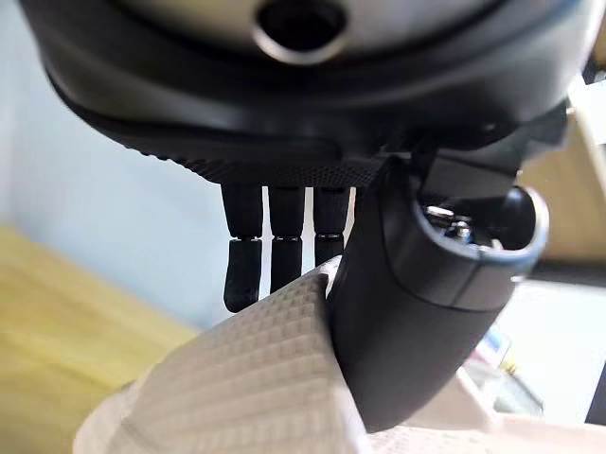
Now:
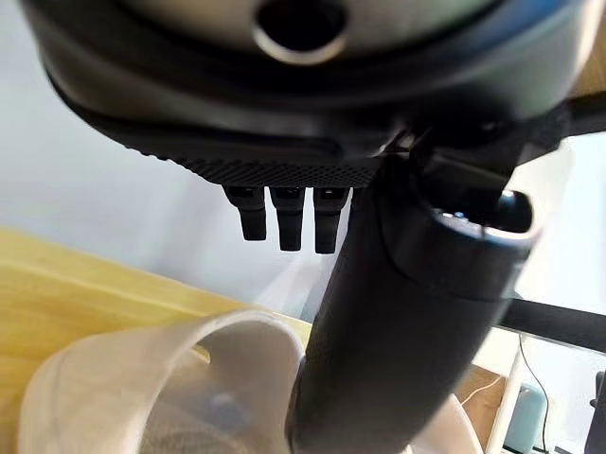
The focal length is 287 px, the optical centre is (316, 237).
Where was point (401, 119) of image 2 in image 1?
on the gripper
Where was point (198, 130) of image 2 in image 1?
on the gripper
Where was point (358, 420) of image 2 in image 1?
out of view
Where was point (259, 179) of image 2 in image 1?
on the gripper
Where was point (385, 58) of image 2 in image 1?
on the gripper
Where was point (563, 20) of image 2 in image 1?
on the gripper
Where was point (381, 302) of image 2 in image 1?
on the gripper
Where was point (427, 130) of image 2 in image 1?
on the gripper
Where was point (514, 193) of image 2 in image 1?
on the gripper
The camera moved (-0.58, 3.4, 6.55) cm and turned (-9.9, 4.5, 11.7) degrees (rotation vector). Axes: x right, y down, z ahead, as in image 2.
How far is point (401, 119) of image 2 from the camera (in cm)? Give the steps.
Match in image 1: it moves with the camera, so can't triangulate
Depth by eye: about 5.1 cm
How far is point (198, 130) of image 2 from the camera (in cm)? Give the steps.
Match in image 1: it moves with the camera, so can't triangulate
Depth by eye: about 5.4 cm
